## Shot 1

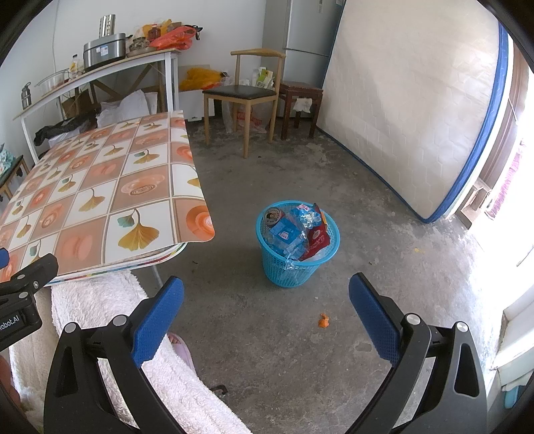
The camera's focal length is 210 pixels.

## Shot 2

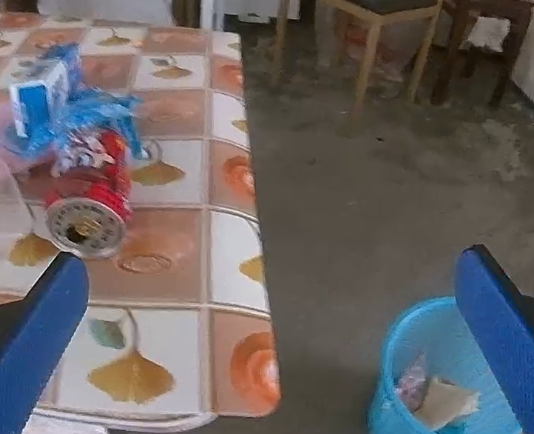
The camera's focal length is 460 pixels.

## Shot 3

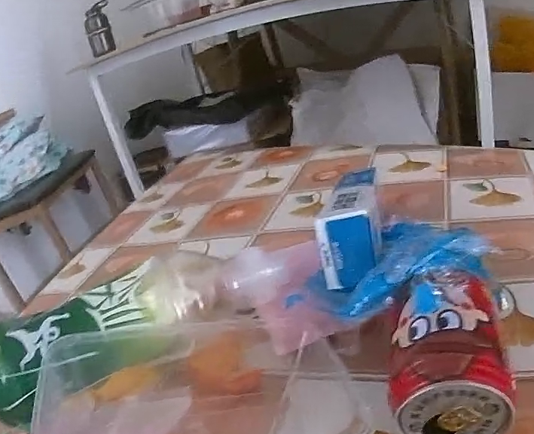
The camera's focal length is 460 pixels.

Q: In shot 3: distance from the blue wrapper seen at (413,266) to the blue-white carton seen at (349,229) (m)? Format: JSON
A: {"answer_m": 0.049}
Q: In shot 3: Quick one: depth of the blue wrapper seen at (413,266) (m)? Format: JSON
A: {"answer_m": 0.247}
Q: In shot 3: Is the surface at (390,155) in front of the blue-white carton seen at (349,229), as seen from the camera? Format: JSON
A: {"answer": false}
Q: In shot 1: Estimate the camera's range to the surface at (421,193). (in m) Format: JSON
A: {"answer_m": 0.991}
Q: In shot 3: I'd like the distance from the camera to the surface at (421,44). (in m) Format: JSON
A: {"answer_m": 1.939}
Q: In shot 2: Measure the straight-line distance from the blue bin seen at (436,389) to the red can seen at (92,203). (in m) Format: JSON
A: {"answer_m": 0.646}
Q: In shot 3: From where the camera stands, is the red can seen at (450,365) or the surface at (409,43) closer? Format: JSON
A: {"answer": "red can seen at (450,365)"}
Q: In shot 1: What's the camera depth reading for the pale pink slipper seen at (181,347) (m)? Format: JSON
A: {"answer_m": 0.470}
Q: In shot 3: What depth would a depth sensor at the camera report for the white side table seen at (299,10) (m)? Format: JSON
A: {"answer_m": 1.036}
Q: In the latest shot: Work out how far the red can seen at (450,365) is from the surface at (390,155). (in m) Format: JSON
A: {"answer_m": 0.460}
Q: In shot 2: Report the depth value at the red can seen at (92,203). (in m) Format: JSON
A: {"answer_m": 0.293}
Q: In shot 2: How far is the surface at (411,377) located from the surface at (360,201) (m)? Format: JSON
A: {"answer_m": 0.553}
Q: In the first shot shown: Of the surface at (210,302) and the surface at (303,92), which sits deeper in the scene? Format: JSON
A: {"answer": "surface at (303,92)"}
